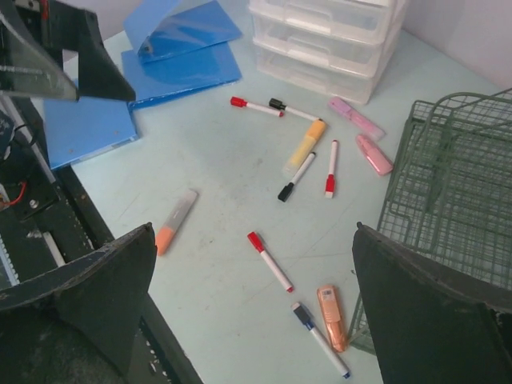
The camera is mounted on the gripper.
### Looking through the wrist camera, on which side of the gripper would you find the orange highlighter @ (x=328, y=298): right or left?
Right

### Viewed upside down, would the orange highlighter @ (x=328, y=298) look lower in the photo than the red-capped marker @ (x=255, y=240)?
No

